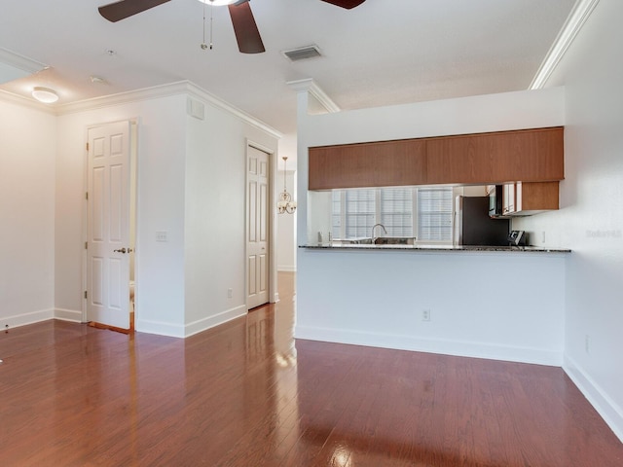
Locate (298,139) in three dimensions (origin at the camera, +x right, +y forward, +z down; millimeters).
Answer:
(-151, 4238, -1078)

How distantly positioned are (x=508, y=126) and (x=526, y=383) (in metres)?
2.23

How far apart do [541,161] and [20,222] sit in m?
5.91

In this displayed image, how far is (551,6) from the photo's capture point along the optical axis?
8.88 feet

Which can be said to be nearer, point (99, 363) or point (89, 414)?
point (89, 414)

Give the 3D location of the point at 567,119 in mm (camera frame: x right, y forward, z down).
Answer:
(2216, 3203, -992)

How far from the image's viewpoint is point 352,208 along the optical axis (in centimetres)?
892

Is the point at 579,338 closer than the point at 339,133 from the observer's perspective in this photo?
Yes

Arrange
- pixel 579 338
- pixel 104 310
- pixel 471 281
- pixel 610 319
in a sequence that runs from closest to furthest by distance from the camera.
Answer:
pixel 610 319
pixel 579 338
pixel 471 281
pixel 104 310

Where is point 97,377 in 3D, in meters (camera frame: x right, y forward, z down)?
(-1.74, 3.01, 1.17)

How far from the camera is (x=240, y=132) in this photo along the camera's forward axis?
5.22 metres

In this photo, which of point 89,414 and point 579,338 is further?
point 579,338

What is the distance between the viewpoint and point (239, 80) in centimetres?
402

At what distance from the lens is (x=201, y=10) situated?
2.77 metres

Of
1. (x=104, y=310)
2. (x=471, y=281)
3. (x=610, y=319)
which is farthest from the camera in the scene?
(x=104, y=310)

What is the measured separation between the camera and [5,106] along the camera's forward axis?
4430mm

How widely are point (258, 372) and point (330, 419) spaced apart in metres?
0.97

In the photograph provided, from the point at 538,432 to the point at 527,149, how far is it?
2.35 meters

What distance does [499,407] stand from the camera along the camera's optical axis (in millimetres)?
2506

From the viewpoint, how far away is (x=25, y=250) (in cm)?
472

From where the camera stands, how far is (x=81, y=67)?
12.2 feet

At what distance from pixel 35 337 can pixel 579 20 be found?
5.98 meters

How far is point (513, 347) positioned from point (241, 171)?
3928mm
